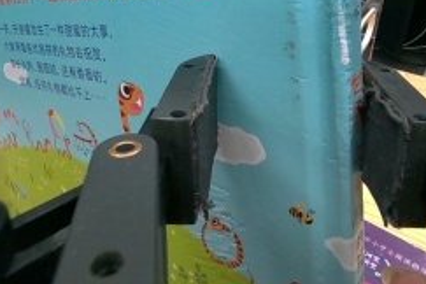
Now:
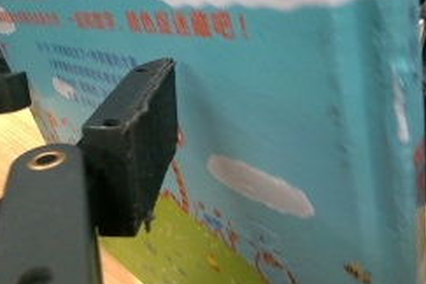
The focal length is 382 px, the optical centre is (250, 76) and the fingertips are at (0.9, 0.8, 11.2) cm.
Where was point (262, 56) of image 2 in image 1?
[231, 3]
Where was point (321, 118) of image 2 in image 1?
[279, 54]
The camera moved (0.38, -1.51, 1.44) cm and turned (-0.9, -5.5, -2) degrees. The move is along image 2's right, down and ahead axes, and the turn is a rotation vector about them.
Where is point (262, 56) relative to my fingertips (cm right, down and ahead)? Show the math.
Same point in image 1: (231, 3)
Lens distortion: small
Without the rotation = (231, 3) rotated by (0.9, 5.5, 2) degrees = (270, -3)
Disparity in y = -3 - 56 = -59 px
Pixels from centre = -3 - 76 = -79 px
Depth = (focal length * move down - pixels from centre * move ahead) / disparity = (382 * (-1.51) - (-79) * 1.44) / (-59) = (-576.82 - (-113.76)) / (-59) = -463.06 / (-59) = 7.8 cm
Right of the camera = (x - centre x) * depth / focal length = (262 - 250) * 7.8 / 382 = 0.2 cm
Down from the camera = (y - centre y) * depth / focal length = (56 - 76) * 7.8 / 382 = -0.4 cm
From the fingertips = (right, down, depth) - fingertips = (0.2, -0.4, 7.8) - (0.9, 0.8, 11.2) = (-0.7, -1.2, -3.4) cm
Would the fingertips close on that exact spot? no
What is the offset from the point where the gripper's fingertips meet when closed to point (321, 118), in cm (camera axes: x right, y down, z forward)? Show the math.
Same point in image 1: (279, 54)
Lens distortion: small
Without the rotation = (279, 54) rotated by (0.9, 5.5, 2) degrees = (317, 49)
Disparity in y = 49 - 118 = -69 px
Pixels from centre = 49 - 76 = -27 px
Depth = (focal length * move down - pixels from centre * move ahead) / disparity = (382 * (-1.51) - (-27) * 1.44) / (-69) = (-576.82 - (-38.88)) / (-69) = -537.94 / (-69) = 7.8 cm
Right of the camera = (x - centre x) * depth / focal length = (321 - 250) * 7.8 / 382 = 1.4 cm
Down from the camera = (y - centre y) * depth / focal length = (118 - 76) * 7.8 / 382 = 0.9 cm
From the fingertips = (right, down, depth) - fingertips = (1.4, 0.9, 7.8) - (0.9, 0.8, 11.2) = (0.5, 0.1, -3.4) cm
Would the fingertips close on that exact spot? maybe
